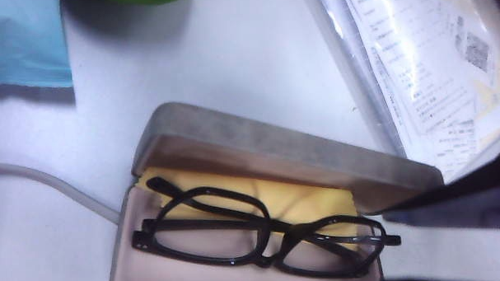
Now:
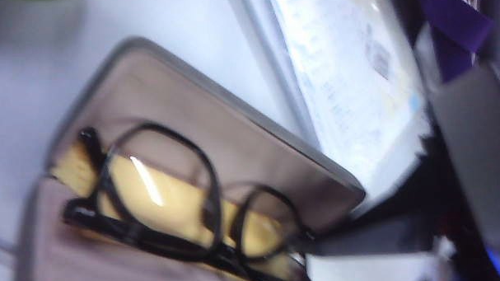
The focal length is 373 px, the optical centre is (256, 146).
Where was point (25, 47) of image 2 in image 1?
[146, 41]
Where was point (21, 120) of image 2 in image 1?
[141, 90]
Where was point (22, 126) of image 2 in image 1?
[141, 93]
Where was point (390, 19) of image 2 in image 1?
[490, 11]
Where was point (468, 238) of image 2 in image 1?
out of view
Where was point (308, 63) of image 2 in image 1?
[384, 53]
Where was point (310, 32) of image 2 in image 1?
[387, 25]
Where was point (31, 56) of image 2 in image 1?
[150, 47]
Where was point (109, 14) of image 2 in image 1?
[205, 17]
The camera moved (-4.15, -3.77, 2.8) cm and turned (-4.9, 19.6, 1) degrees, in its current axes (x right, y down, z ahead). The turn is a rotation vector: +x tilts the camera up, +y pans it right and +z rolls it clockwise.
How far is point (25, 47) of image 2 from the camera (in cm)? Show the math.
Match in image 1: (146, 41)
Lens distortion: small
Corrected for the turn = (146, 41) rotated by (4.9, -19.6, -1) degrees = (-25, -15)
Parallax in y = -15 - 47 = -62 px
Pixels from centre = -15 - 146 = -161 px
Depth = (focal length · move down - pixels from centre · move ahead) / parallax = (373 · (-3.77) - (-161) · 2.8) / (-62) = (-1406.21 - (-450.8)) / (-62) = -955.41 / (-62) = 15.4 cm
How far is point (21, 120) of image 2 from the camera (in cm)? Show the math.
Match in image 1: (141, 90)
Lens distortion: small
Corrected for the turn = (141, 90) rotated by (4.9, -19.6, -1) degrees = (-28, 46)
Parallax in y = 46 - 120 = -74 px
Pixels from centre = 46 - 146 = -100 px
Depth = (focal length · move down - pixels from centre · move ahead) / parallax = (373 · (-3.77) - (-100) · 2.8) / (-74) = (-1406.21 - (-280)) / (-74) = -1126.21 / (-74) = 15.2 cm
